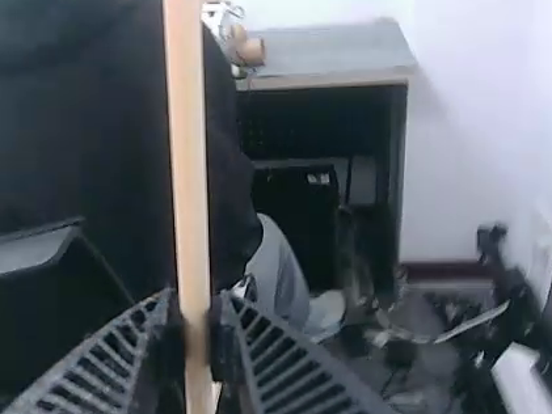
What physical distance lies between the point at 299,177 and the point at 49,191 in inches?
27.60

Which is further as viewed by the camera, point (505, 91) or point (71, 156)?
point (505, 91)

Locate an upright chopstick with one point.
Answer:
(182, 96)

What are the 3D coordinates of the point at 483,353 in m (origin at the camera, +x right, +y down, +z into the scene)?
(0.310, 0.220, 0.918)

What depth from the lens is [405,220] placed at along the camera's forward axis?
1.174m

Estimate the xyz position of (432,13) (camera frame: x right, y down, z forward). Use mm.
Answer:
(270, -337, 1055)

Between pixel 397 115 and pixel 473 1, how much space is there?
229 millimetres

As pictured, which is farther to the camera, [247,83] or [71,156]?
[247,83]

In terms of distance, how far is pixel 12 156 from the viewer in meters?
0.435

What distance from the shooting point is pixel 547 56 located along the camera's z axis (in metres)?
0.976

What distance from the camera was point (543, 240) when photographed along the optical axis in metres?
0.962

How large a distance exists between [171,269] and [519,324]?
632mm

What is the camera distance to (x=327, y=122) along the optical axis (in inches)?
42.94

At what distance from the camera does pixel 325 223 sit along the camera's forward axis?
44.56 inches

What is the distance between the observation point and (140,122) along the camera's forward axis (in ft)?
1.563

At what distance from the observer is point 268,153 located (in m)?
1.119

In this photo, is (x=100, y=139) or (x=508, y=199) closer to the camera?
(x=100, y=139)

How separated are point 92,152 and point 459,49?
2.661 feet
